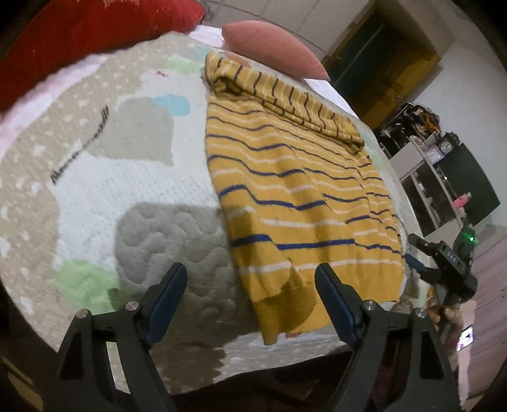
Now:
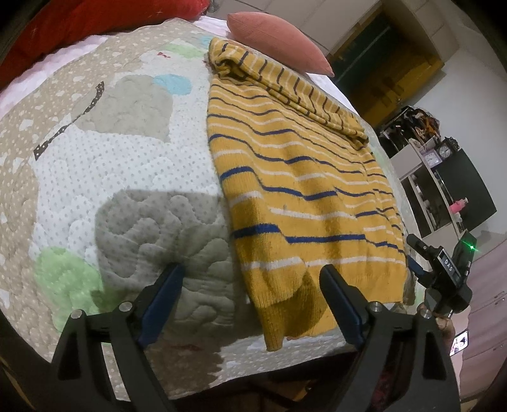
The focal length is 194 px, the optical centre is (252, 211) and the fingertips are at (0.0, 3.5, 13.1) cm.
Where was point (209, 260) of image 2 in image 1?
[212, 266]
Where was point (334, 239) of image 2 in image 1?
[324, 244]
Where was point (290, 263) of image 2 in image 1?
[281, 267]
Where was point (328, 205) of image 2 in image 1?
[318, 214]
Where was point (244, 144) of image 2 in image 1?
[239, 163]
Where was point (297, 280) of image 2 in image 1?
[288, 282]
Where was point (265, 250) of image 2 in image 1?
[258, 257]
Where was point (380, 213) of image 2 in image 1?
[373, 216]
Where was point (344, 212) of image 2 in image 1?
[333, 219]
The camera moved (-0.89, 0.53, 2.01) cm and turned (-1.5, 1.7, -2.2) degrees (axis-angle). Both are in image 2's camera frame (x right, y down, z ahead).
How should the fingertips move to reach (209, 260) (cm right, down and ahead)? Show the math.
Same point in image 1: (212, 266)
Lens distortion: small
With the camera's turn undone = (212, 266) rotated by (1.5, -1.7, 2.2) degrees = (204, 259)
Shift in x = 204 - 209 = -5 px, too small to triangulate
Depth ≈ 11.4 cm
Right of the camera = (x - centre x) * depth / focal length = (209 - 252) * 11.4 / 194 = -2.5 cm
Down from the camera = (y - centre y) * depth / focal length = (260 - 211) * 11.4 / 194 = 2.9 cm
Offset = (right, down, depth) - fingertips = (-2.5, 2.9, 11.4) - (0.0, 3.5, 13.1) = (-2.5, -0.6, -1.7) cm
If I closed now, would that point be between the fingertips? maybe
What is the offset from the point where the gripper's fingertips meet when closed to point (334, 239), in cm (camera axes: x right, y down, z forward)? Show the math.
Same point in image 1: (324, 244)
Lens distortion: too large to triangulate
Depth ≈ 15.4 cm
Right of the camera ≈ 7.1 cm
Down from the camera ≈ 2.4 cm
Offset = (right, down, depth) - fingertips = (7.1, 2.4, 15.4) - (0.0, 3.5, 13.1) = (7.1, -1.1, 2.3) cm
If I closed now, would that point be between the fingertips? no
